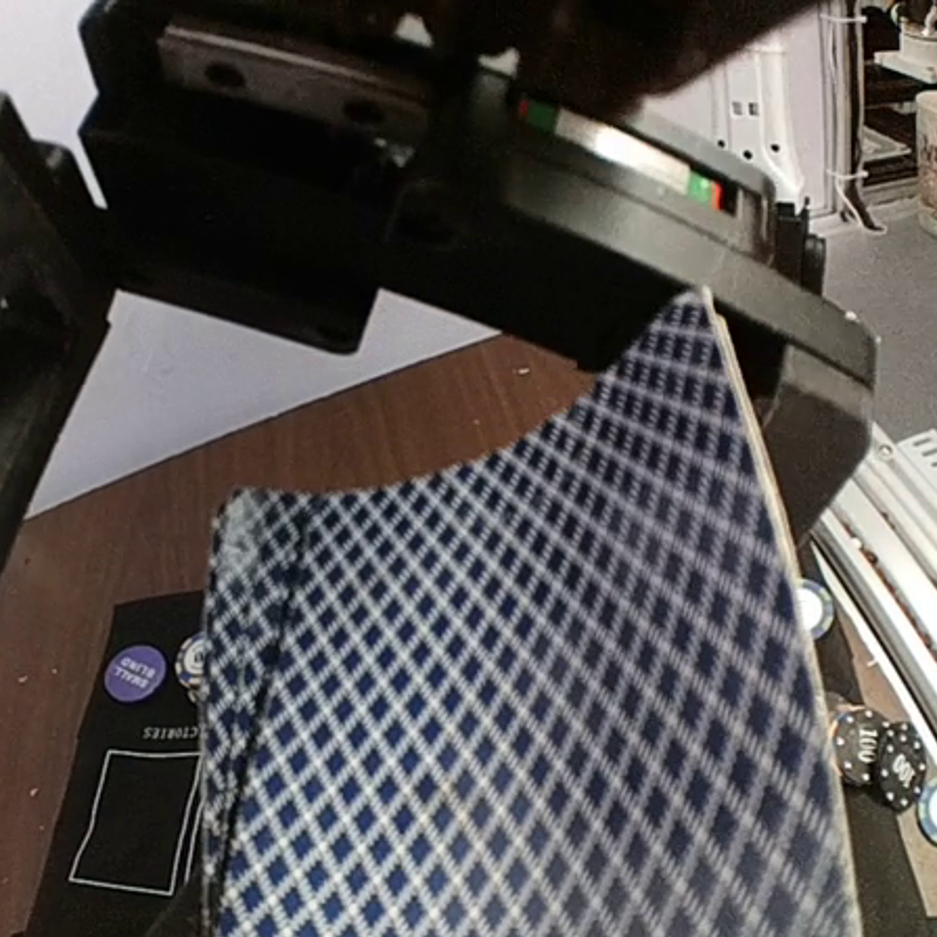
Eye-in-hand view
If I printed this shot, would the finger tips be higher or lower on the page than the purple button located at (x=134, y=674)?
Lower
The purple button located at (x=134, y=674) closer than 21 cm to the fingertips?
No
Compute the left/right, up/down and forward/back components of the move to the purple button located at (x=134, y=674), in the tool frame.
17.8 cm left / 20.7 cm down / 31.4 cm forward
